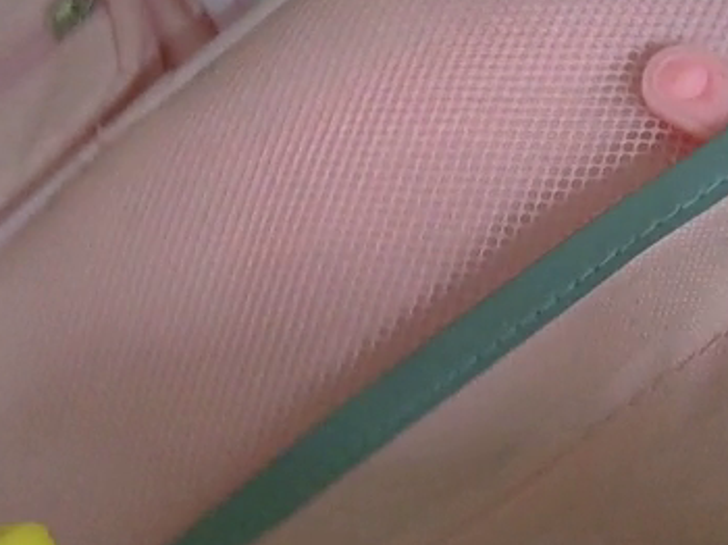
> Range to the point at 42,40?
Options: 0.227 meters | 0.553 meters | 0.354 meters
0.227 meters
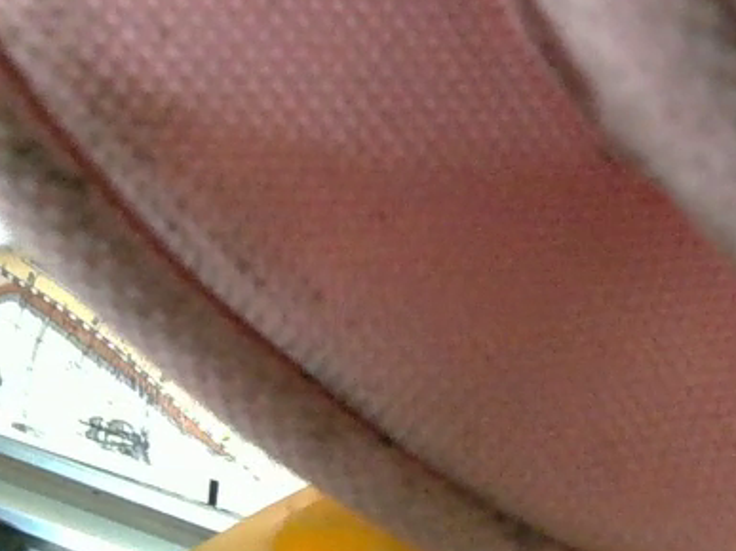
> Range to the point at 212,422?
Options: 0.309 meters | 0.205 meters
0.205 meters
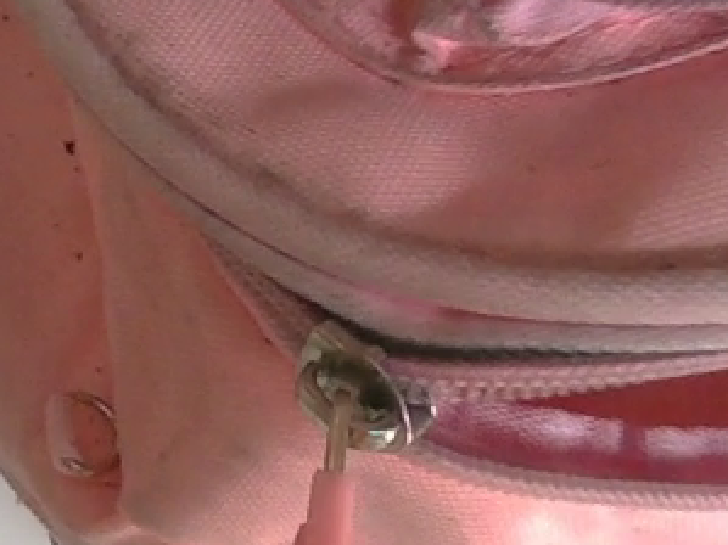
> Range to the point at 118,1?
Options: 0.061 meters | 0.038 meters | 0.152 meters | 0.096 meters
0.096 meters
